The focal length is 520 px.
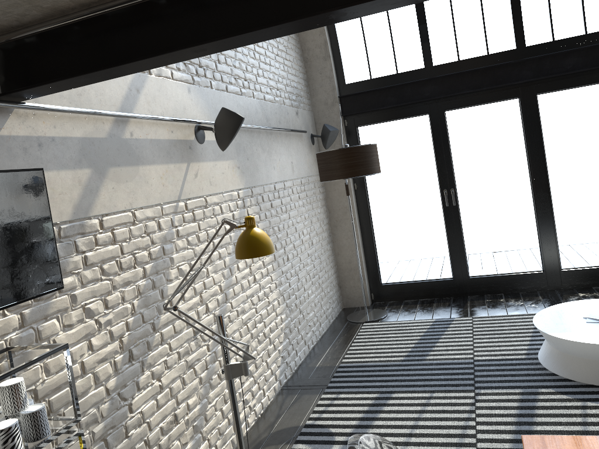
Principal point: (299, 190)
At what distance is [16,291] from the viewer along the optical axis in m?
1.60

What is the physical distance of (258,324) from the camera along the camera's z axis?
162 inches

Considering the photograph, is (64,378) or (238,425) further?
(238,425)

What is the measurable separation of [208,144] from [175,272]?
1037mm

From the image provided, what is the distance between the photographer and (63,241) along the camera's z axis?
232 cm

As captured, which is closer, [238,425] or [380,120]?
[238,425]

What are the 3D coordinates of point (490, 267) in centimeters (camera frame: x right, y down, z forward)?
(276, 111, 749)

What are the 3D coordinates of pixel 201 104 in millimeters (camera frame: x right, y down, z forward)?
(-704, -618, 3718)

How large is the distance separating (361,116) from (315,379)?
3.30 meters

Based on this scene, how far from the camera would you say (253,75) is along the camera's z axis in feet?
15.6

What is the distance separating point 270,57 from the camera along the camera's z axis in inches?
207

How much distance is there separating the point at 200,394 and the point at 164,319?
60cm

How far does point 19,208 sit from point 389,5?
1341mm

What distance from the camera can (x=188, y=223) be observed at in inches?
132

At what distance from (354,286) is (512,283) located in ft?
6.06

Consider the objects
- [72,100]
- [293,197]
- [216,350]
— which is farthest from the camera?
[293,197]

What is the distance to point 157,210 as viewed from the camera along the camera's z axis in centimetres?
303

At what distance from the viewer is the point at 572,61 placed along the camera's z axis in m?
5.63

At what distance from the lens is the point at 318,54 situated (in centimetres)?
635

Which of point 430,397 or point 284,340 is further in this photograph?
point 284,340

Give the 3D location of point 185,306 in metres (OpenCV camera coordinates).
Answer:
(-0.70, 0.71, 3.17)

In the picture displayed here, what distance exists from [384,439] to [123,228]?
1.70m

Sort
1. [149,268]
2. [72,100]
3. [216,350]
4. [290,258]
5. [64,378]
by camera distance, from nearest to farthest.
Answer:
[64,378]
[72,100]
[149,268]
[216,350]
[290,258]
